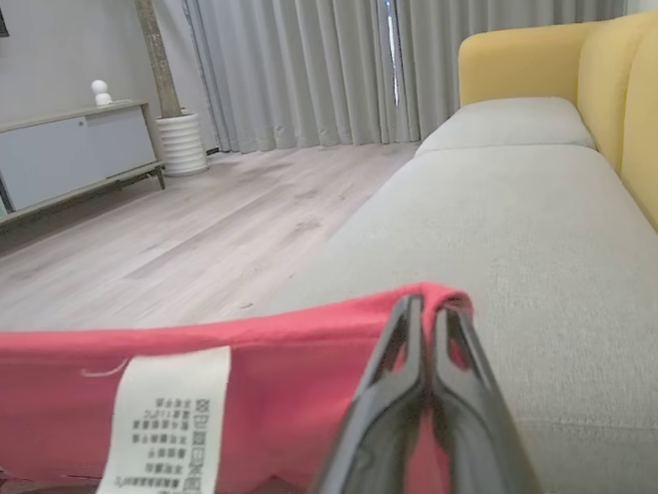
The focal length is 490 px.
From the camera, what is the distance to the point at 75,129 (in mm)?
2550

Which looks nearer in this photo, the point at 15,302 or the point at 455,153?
the point at 455,153

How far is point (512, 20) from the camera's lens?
9.864ft

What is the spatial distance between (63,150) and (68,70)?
0.687 meters

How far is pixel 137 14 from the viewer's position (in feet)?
11.030

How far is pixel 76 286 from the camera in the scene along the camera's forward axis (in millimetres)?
1830

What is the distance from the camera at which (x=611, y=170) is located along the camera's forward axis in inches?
39.07

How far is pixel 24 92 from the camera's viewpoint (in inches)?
105.99

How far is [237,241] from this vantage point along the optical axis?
199.9cm

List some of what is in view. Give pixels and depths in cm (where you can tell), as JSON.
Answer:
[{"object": "smooth label", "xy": [166, 430]}, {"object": "sofa seat", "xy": [542, 272], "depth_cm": 55.4}]

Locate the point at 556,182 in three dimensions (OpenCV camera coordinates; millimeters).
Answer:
(435, -126, 895)

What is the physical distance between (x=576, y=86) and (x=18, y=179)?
8.114ft

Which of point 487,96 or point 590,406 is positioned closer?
point 590,406

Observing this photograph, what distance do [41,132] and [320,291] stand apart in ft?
7.279

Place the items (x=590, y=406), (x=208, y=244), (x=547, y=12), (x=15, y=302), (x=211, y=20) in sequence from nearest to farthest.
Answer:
(x=590, y=406) → (x=15, y=302) → (x=208, y=244) → (x=547, y=12) → (x=211, y=20)

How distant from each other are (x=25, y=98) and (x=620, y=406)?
3.007 metres

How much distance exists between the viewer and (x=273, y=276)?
1614 millimetres

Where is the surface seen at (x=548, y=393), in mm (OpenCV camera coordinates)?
(185, 125, 389)
